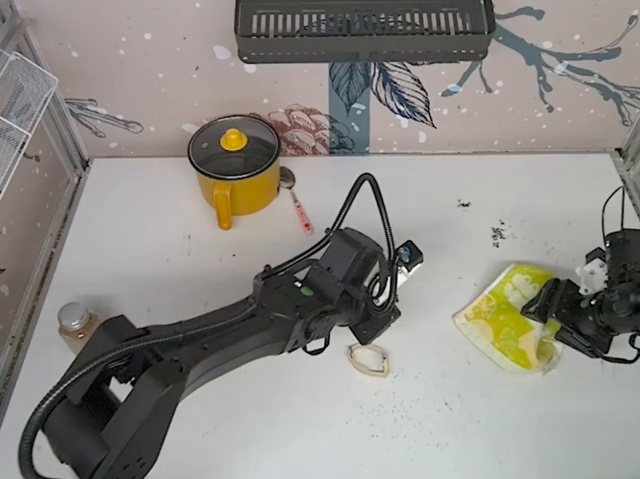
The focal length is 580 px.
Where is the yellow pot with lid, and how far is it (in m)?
(235, 158), 1.104 m
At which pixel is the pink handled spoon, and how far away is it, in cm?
(287, 177), 118.7 cm
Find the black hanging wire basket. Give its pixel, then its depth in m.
(359, 22), 1.062 m
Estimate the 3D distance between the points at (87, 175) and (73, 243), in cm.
18.2
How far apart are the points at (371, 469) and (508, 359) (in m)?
0.270
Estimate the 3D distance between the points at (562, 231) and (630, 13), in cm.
41.4
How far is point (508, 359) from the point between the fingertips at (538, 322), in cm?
7.4
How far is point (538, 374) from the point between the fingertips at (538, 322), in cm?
9.0
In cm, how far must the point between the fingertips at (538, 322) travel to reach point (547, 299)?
9.4
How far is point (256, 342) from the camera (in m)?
0.576
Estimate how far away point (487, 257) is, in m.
1.062
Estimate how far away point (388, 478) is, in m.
0.842
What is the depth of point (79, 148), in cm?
123.4
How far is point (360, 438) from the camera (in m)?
0.867
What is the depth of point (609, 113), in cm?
119.6
